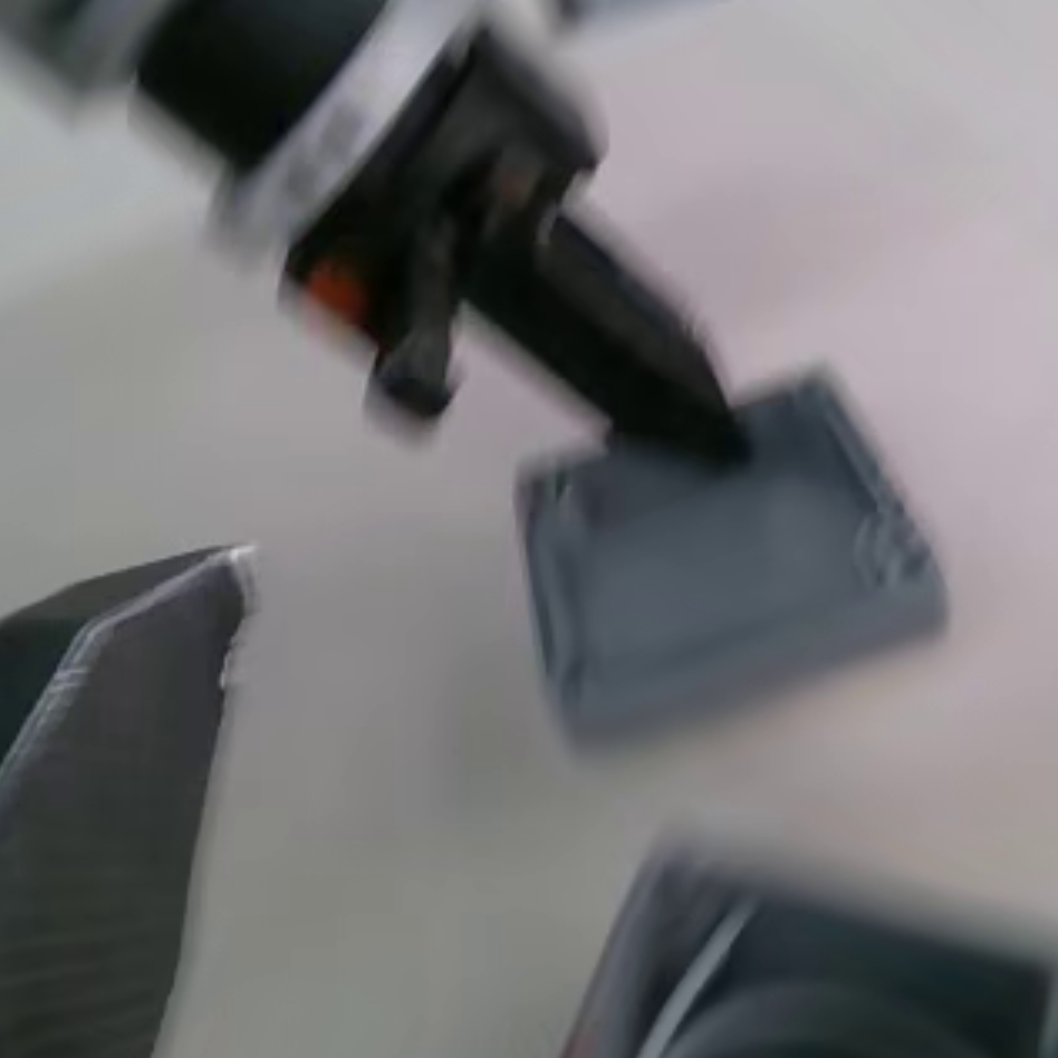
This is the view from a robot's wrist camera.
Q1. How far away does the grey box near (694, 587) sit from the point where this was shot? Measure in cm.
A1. about 26.0 cm

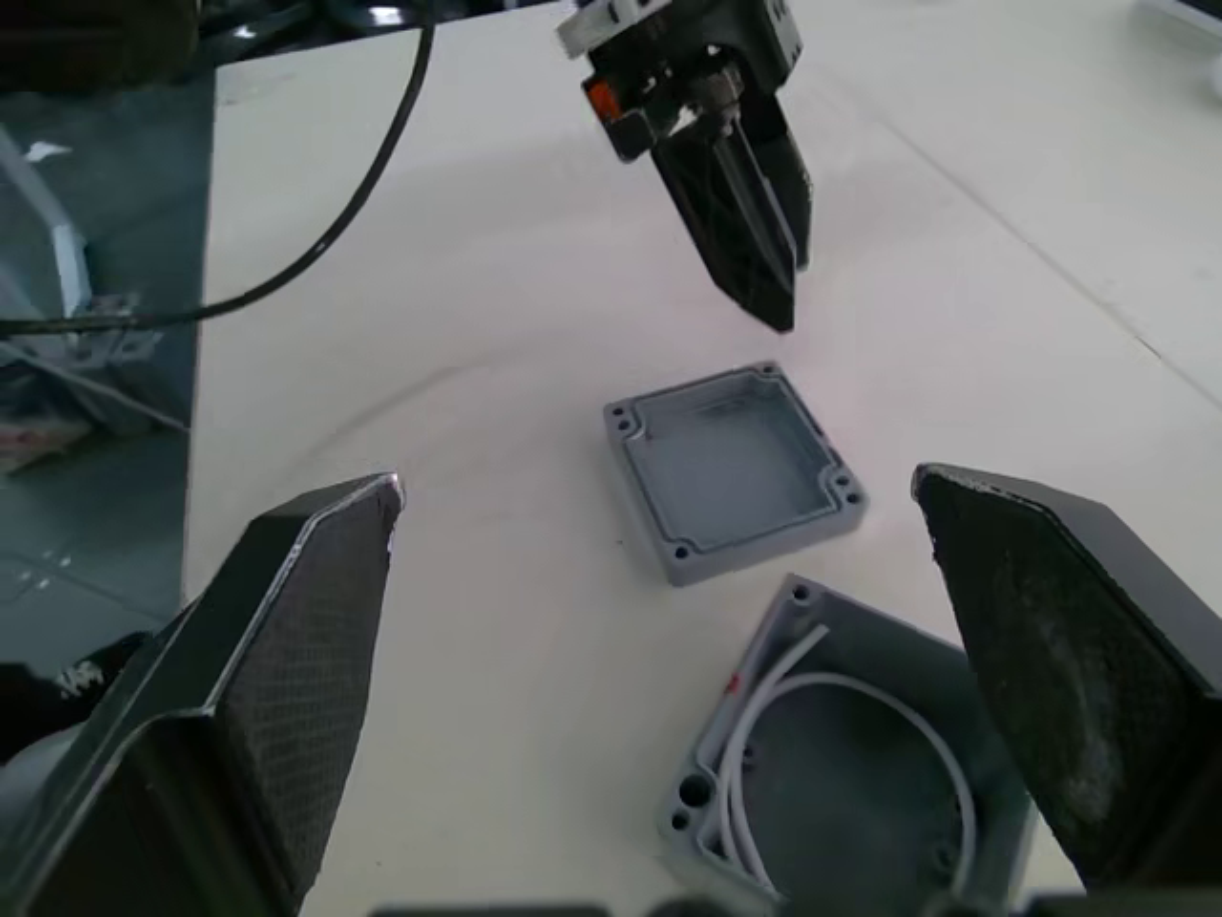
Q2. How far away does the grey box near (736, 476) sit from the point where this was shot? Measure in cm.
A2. about 27.1 cm

